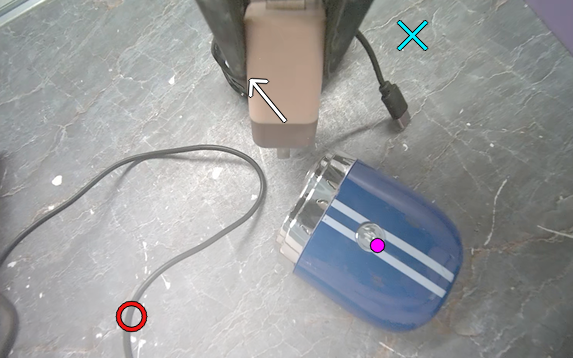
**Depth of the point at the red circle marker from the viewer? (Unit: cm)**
13.6

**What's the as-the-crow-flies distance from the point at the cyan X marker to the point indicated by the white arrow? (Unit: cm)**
11.8

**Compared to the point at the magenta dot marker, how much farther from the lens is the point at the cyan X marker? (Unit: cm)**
6.1

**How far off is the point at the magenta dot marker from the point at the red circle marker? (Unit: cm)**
13.5

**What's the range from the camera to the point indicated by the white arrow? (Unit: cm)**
9.2

